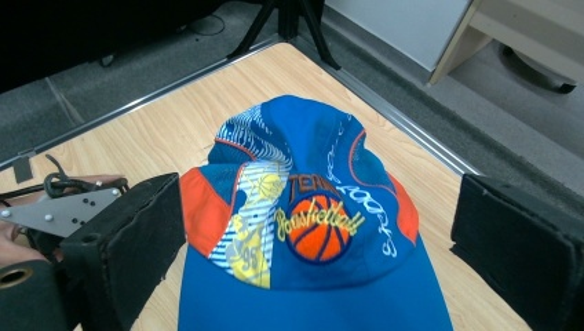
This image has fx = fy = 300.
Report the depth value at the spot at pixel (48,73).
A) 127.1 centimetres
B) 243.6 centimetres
A
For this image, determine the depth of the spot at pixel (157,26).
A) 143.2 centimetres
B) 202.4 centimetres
A
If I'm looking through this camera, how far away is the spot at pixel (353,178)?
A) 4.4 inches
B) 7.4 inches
B
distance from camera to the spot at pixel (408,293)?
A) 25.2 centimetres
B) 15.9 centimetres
B
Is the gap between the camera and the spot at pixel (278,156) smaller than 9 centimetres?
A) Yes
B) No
B
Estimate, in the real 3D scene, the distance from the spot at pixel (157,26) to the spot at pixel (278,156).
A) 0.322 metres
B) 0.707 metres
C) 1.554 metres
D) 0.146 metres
C
